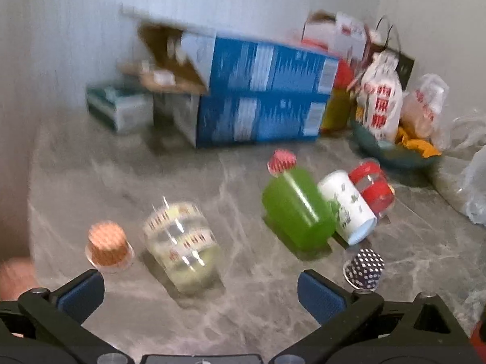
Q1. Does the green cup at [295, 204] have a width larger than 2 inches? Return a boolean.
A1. true

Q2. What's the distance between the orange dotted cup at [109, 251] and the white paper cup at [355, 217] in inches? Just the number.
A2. 11.4

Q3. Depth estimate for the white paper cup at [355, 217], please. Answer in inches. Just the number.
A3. 13.3

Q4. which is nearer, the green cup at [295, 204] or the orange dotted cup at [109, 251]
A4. orange dotted cup

